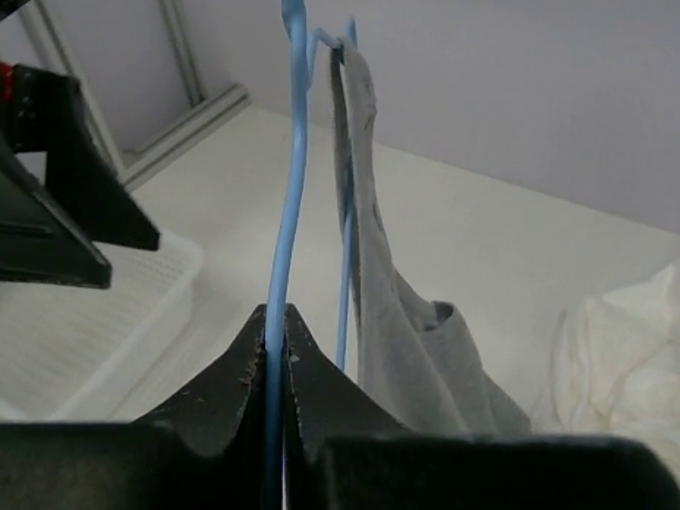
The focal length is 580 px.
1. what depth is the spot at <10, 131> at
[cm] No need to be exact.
I'd say 30 cm.
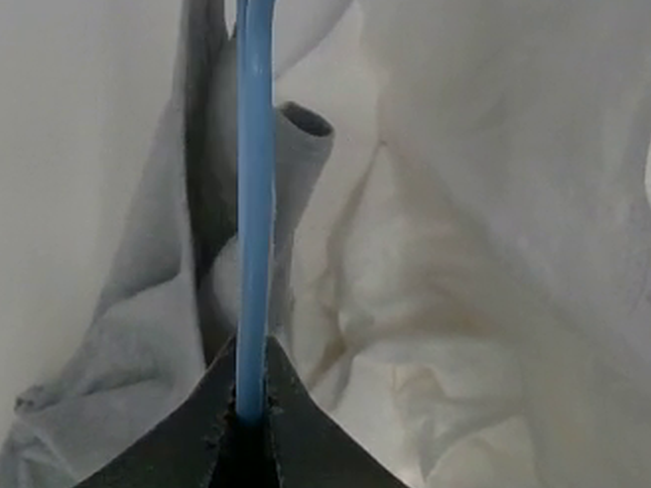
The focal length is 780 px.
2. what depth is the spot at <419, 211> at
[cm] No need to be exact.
I'd say 48 cm.
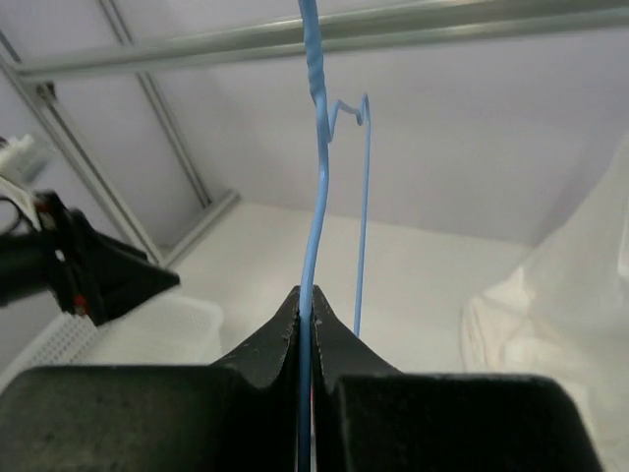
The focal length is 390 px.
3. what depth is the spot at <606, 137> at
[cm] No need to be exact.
I'd say 56 cm.
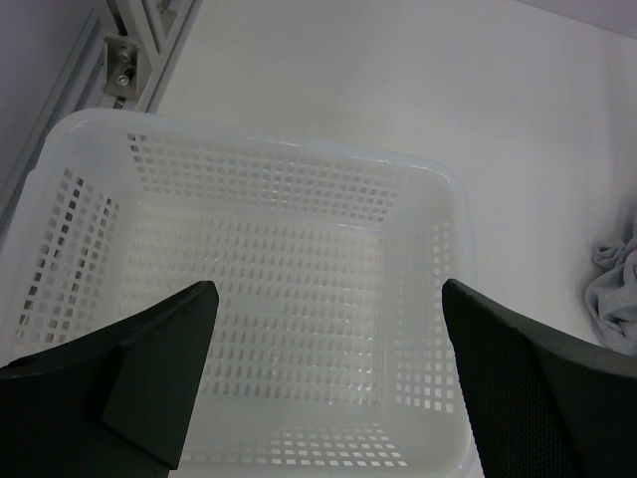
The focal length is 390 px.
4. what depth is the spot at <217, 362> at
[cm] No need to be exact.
I'd say 36 cm.
